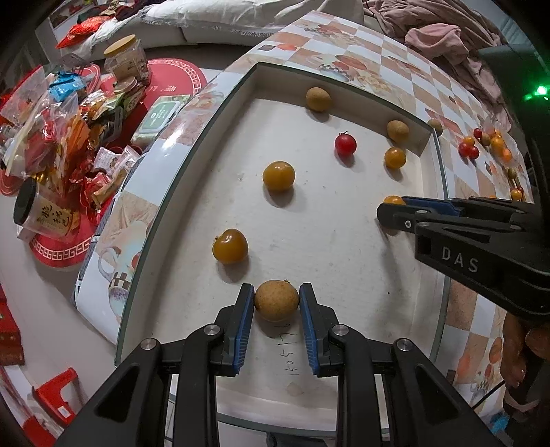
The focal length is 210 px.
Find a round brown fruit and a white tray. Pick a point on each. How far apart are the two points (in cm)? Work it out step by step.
Round brown fruit: pixel (275, 298), depth ≈ 11.2 cm
White tray: pixel (319, 235), depth ≈ 15.1 cm
Difference across the image ≈ 4.7 cm
Depth difference = 15.1 − 11.2 = 3.9 cm
Distance = √(difference across the image² + depth difference²) = √(4.7² + 3.9²) = 6.1 cm
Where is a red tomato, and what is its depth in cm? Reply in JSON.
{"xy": [344, 143], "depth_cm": 16.2}
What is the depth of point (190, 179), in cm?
14.1
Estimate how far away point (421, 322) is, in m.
0.132
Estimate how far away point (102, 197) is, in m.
0.297
